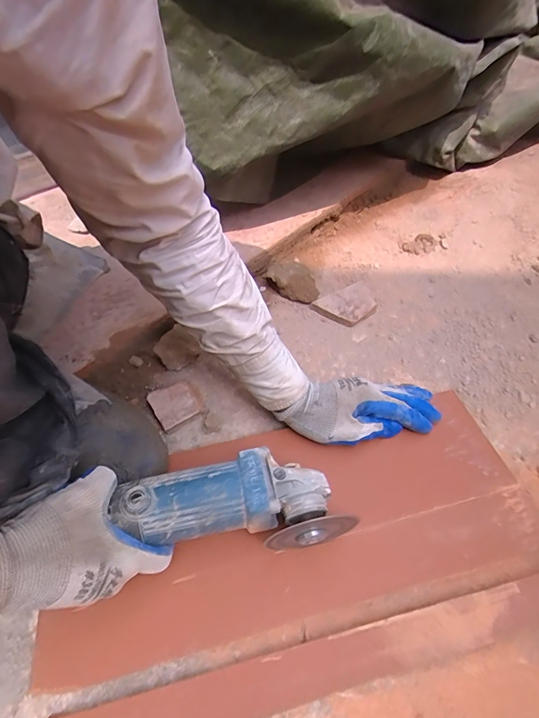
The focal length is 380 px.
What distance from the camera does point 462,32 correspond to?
0.58 m

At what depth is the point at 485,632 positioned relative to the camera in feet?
1.08

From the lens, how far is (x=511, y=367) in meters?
0.54

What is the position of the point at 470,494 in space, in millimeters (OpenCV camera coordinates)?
(218, 147, 409)

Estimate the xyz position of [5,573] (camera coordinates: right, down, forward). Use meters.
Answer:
(-0.178, 0.145, 0.255)

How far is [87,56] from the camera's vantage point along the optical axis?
7.58 inches

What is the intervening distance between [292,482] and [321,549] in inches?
3.52

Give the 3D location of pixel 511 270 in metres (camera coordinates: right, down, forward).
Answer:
(0.439, -0.161, 0.685)

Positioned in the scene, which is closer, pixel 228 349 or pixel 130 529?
pixel 130 529

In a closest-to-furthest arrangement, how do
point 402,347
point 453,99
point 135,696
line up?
point 135,696 → point 402,347 → point 453,99

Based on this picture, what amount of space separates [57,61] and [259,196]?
1.801ft

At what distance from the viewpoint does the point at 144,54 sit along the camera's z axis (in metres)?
0.21

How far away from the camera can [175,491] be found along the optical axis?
33.4cm

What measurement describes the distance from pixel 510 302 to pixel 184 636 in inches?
25.45

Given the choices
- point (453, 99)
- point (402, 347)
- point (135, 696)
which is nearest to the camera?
point (135, 696)

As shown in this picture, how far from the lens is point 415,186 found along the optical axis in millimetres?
855

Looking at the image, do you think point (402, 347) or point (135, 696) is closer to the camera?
point (135, 696)

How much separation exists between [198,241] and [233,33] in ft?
1.02

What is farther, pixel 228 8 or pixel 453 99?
pixel 453 99

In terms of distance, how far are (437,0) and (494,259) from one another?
412mm

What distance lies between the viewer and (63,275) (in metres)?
0.62

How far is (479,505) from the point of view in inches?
15.73

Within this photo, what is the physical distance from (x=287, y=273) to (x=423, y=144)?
0.49 m
